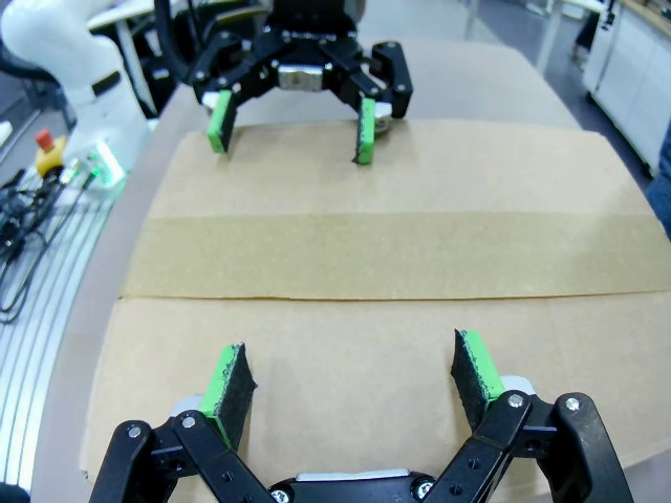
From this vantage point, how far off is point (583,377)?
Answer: 134 mm.
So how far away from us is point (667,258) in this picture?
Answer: 171 mm.
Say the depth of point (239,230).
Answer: 201 mm.
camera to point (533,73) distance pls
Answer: 534 mm.
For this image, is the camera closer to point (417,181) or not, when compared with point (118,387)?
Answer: Nope.
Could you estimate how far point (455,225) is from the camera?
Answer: 200 mm.
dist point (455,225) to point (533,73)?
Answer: 520 mm.
